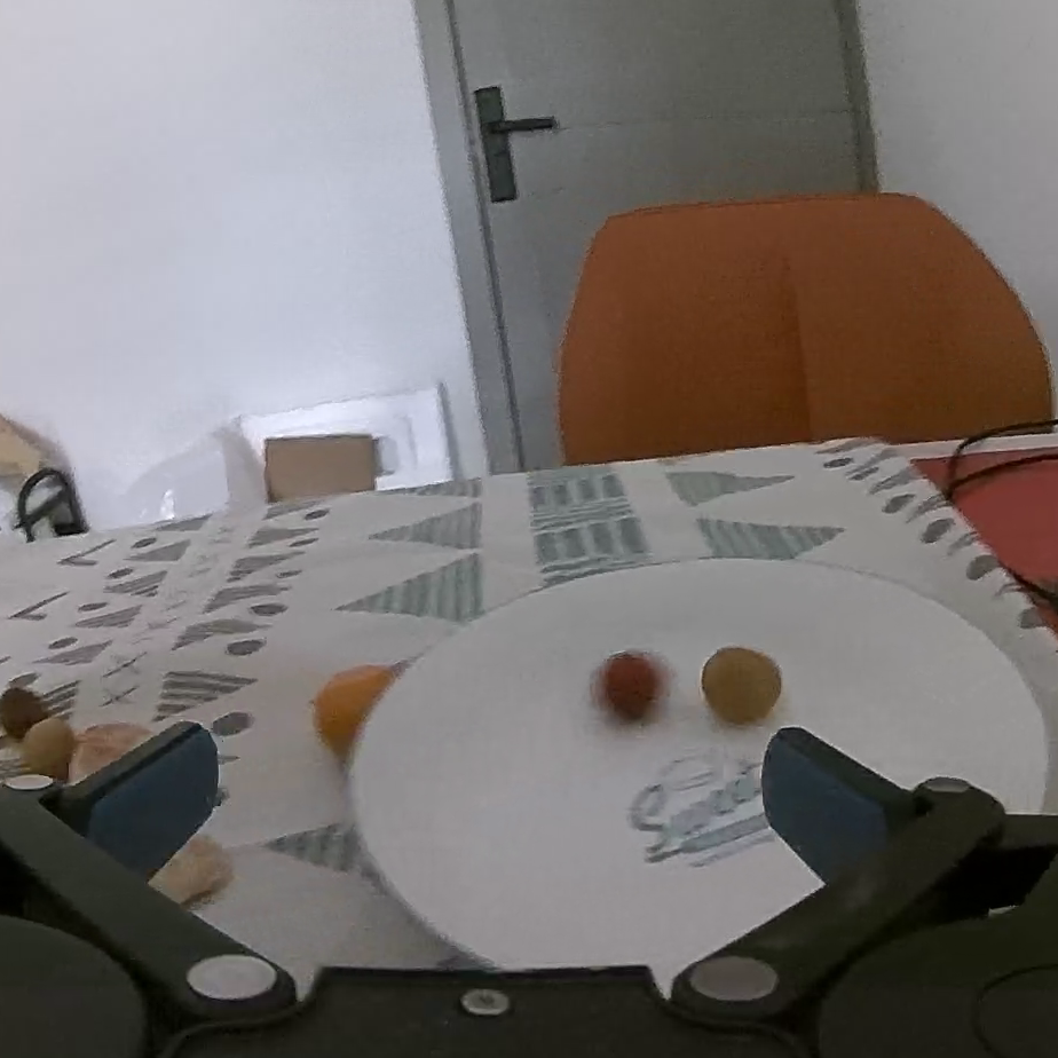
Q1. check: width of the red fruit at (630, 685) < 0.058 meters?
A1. Yes

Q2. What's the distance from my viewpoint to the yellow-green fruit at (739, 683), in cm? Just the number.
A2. 28

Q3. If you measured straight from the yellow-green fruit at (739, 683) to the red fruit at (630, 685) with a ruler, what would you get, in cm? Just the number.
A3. 4

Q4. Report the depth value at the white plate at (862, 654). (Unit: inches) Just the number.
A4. 11

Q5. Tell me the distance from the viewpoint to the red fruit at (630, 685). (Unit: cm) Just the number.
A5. 29

